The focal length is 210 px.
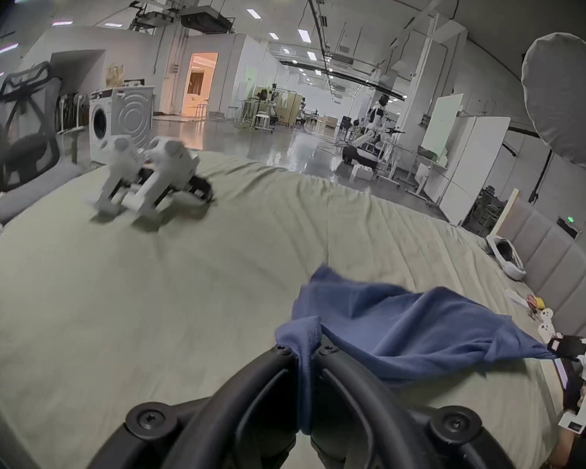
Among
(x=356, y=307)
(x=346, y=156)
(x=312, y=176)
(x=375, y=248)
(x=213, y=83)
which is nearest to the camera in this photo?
(x=356, y=307)

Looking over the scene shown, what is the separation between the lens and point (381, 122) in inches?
133.40

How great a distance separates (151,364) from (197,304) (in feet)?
0.361

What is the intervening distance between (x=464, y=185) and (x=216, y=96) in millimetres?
6999

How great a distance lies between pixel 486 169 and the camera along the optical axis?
1.869 meters

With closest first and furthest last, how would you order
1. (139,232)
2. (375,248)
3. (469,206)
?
(139,232), (375,248), (469,206)

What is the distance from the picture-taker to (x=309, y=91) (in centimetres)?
609.5

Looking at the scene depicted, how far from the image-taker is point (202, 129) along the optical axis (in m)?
4.287

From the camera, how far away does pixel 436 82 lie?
391.1cm

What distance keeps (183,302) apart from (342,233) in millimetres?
408

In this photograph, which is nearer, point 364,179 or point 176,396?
point 176,396

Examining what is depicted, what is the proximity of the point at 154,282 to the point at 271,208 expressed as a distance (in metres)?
0.359

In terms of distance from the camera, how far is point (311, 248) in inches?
17.83

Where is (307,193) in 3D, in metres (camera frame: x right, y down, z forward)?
(0.049, -0.142, 0.724)

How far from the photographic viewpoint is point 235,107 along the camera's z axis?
19.017 feet

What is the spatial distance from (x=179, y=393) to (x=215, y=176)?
645mm

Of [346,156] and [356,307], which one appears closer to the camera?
[356,307]

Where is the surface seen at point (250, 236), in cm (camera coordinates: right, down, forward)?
(-8.9, 0.5, 43.9)

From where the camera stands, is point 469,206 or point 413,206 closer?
point 469,206

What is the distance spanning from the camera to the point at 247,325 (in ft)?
0.877

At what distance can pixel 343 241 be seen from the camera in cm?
51.0

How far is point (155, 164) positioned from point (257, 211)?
10.75 inches

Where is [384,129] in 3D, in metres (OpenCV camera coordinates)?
(1.652, -1.952, 3.385)
